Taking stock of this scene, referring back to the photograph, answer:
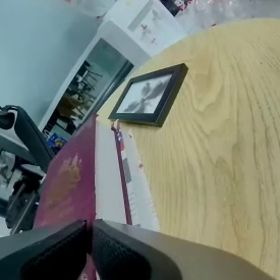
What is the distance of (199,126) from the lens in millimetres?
185

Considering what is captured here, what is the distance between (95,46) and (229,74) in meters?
1.36

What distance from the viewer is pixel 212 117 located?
0.584 ft

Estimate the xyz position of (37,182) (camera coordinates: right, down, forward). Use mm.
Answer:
(-1148, 500, 1457)

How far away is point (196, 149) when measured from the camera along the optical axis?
17.3 cm

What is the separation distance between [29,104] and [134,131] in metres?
1.28

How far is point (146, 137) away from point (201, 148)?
0.297 feet

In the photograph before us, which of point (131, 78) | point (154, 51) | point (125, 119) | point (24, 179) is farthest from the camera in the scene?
point (24, 179)

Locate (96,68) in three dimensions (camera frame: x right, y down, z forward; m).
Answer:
(-0.396, -0.701, 1.386)

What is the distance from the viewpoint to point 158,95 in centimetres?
25.7

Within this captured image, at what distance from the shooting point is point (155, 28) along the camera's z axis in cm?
76.3

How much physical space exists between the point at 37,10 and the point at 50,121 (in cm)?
101.7

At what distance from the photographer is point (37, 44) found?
37.36 inches

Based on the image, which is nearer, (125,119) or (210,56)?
(210,56)

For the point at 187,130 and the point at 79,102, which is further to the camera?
the point at 79,102

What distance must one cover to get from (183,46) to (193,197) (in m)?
0.28

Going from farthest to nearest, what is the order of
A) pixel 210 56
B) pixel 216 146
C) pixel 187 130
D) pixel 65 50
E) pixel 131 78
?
pixel 65 50
pixel 131 78
pixel 210 56
pixel 187 130
pixel 216 146

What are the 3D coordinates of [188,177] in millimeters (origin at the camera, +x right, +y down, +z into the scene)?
(52, 38, 162)

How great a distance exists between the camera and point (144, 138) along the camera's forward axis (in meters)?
0.24

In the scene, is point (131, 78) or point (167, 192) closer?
point (167, 192)

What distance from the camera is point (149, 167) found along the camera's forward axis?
20.5 centimetres

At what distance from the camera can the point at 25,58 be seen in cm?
94.3

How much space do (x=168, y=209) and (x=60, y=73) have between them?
4.464 feet
